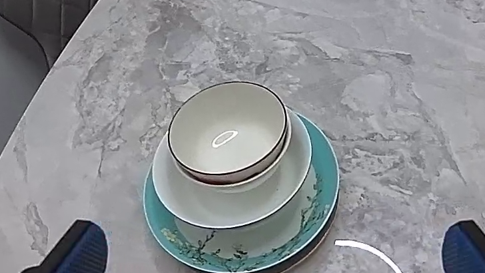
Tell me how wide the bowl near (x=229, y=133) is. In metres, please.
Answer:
0.114 metres.
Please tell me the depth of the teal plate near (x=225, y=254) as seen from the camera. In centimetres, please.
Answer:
37.9 centimetres.
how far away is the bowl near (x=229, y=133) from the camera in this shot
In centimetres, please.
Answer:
38.6 centimetres.
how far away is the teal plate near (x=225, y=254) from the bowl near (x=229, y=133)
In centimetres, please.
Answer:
11.9 centimetres.
